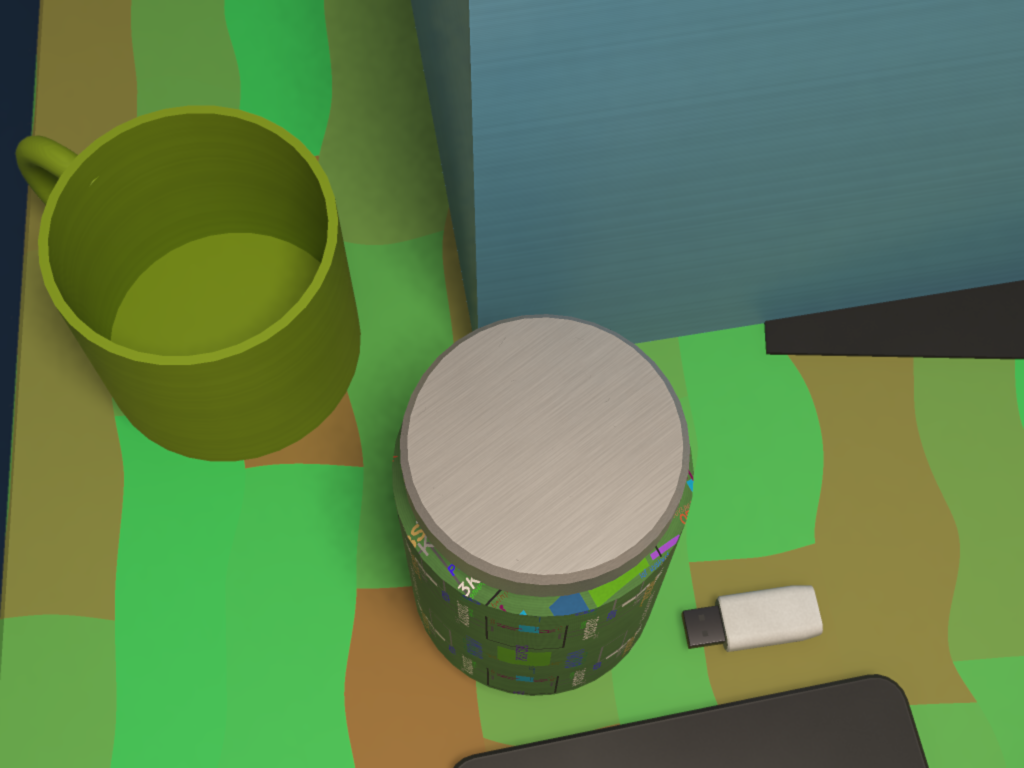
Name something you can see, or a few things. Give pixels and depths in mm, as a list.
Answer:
- jar [540, 499]: 357 mm

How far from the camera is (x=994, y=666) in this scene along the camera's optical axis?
1.538 feet

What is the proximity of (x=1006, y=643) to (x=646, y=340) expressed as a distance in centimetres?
15.9

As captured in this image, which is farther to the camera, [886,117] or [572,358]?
[886,117]

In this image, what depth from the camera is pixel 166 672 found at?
465 mm

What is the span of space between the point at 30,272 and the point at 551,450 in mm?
253

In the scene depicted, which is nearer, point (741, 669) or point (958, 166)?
point (958, 166)

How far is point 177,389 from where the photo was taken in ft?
1.44

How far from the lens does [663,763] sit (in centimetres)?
44.7

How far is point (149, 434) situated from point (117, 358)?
0.230 feet

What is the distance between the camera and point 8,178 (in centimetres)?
159.2

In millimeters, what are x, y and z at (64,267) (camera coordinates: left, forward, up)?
(142, 454, 37)

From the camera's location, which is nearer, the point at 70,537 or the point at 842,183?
the point at 842,183

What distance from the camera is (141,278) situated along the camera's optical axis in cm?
51.9

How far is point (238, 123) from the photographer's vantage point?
0.46 m

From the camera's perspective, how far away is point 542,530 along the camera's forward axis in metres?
0.35

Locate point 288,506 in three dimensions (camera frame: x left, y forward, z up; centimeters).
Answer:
(7.6, 48.9, -4.2)
